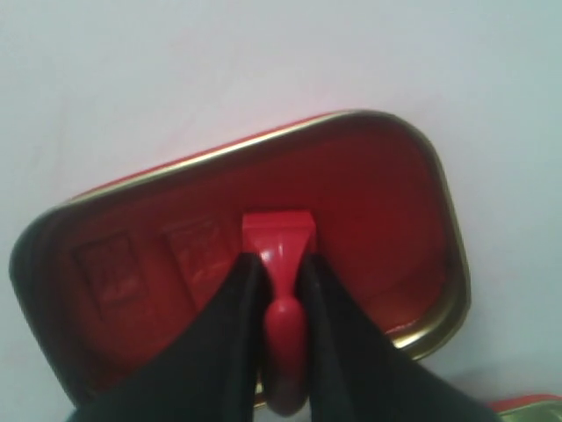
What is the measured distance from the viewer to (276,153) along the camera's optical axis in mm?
132

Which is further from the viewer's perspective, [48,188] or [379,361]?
[48,188]

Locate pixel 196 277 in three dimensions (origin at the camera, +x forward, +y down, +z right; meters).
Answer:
(0.139, 0.028, -0.027)

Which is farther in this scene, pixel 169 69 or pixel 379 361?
pixel 169 69

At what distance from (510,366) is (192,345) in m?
0.133

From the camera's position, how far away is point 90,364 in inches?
5.57

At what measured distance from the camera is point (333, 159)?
5.23 inches

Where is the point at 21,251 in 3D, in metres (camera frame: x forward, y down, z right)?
(0.134, 0.019, -0.079)

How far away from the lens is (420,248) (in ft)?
0.463

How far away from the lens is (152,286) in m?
0.138

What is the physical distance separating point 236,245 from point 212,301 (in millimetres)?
43

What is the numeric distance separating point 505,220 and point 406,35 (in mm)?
70

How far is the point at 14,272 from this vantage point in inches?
5.32

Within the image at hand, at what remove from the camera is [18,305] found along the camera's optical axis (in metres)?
0.152

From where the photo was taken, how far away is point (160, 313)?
13.9 centimetres

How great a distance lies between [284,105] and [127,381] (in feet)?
0.312

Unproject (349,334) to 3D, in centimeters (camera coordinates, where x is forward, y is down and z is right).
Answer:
(8.0, 2.6, 1.3)

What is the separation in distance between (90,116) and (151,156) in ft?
0.075

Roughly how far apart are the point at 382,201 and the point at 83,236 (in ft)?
0.306

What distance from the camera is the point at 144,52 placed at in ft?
0.447
